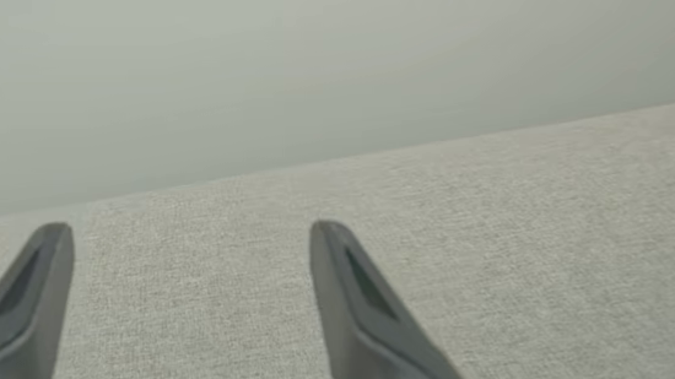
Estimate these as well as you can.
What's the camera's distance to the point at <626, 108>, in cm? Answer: 75.5 cm
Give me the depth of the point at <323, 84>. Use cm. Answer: 65.0 cm
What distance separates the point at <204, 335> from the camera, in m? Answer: 0.270 m
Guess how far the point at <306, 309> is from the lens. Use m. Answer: 0.285 m
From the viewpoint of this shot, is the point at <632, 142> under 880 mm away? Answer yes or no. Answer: Yes
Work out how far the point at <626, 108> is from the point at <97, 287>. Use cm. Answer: 64.0 cm
